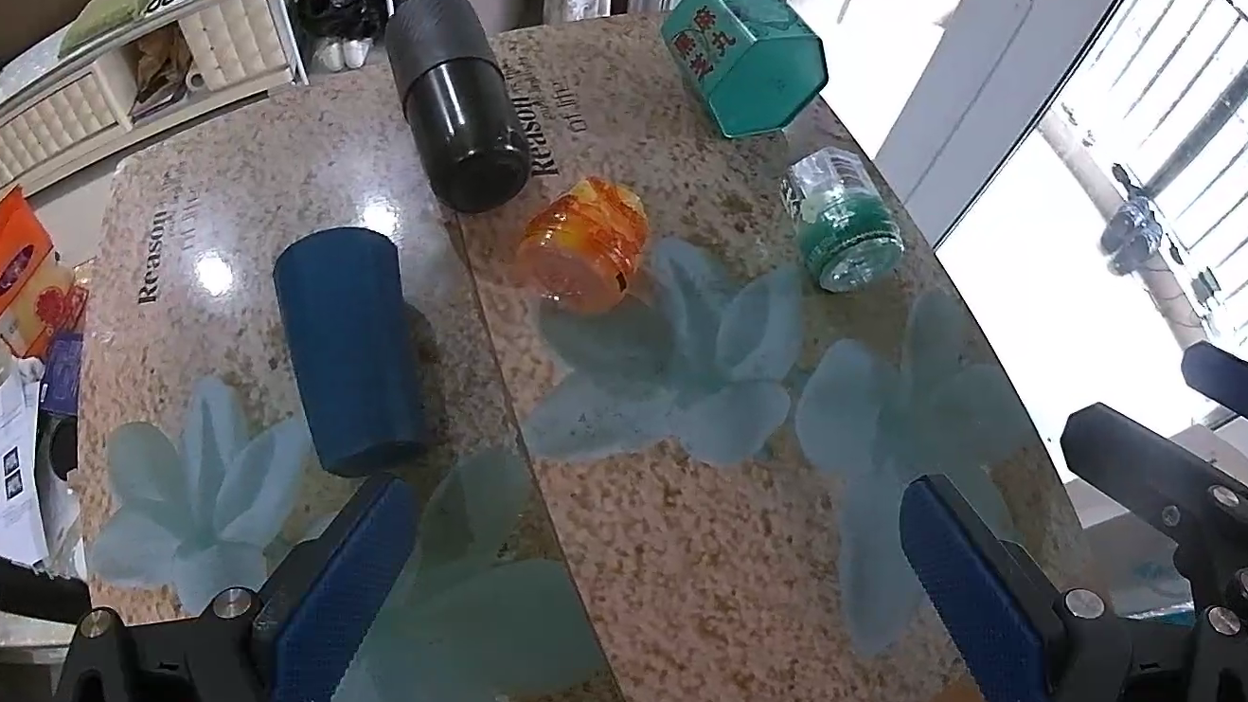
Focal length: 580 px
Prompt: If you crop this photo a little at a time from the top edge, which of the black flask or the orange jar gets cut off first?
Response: the black flask

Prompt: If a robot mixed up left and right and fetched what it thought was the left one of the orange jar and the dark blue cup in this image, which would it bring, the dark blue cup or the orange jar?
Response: the orange jar

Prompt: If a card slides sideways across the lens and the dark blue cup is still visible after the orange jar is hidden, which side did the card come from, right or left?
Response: right

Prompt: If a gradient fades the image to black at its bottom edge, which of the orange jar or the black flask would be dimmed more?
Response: the orange jar

